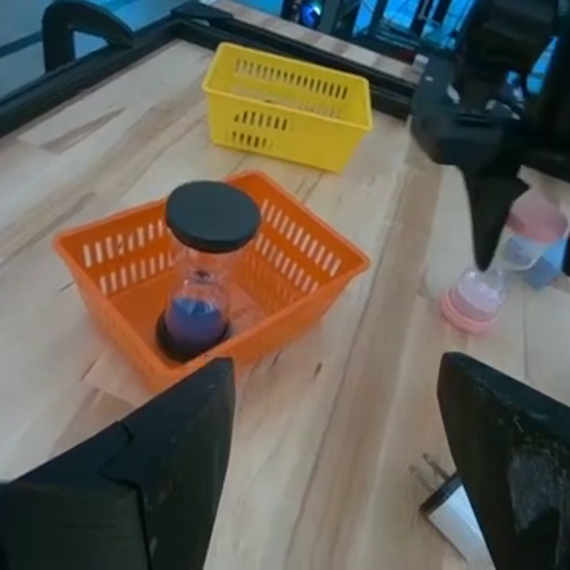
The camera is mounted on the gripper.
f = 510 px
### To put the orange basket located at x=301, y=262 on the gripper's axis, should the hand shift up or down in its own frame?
down

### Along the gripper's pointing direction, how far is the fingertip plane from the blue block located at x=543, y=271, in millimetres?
~312 millimetres

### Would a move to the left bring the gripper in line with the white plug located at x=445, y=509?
no

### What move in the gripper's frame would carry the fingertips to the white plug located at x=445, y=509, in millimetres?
right 64 millimetres, down 133 millimetres and forward 105 millimetres

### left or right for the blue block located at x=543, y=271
right

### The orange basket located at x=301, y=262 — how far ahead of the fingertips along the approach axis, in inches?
~9.5 inches

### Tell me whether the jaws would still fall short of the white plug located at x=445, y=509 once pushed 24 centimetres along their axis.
no

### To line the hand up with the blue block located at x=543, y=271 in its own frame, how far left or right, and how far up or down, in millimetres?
right 196 millimetres and down 76 millimetres

